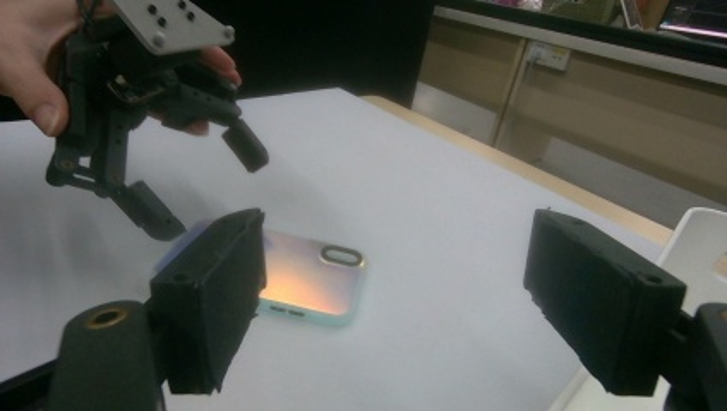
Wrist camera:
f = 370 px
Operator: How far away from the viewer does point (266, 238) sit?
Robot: 0.31 meters
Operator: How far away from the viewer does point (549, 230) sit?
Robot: 0.09 meters
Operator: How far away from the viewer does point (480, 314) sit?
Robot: 0.27 meters
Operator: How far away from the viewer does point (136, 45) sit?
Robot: 0.20 meters
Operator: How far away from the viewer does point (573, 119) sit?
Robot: 1.53 meters
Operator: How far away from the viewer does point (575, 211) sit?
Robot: 0.42 meters
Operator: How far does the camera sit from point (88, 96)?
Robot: 0.21 meters
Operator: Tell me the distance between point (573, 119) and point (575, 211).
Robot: 1.33 meters
